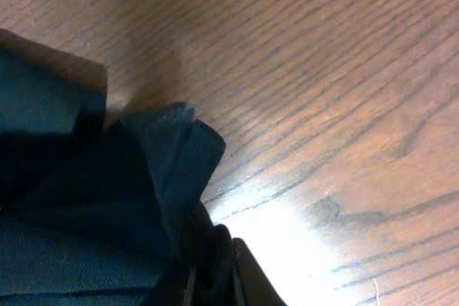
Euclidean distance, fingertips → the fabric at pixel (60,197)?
Approx. 9.5 cm
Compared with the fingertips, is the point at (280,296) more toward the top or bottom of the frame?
Bottom
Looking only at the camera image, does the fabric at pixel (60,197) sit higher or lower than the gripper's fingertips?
Higher
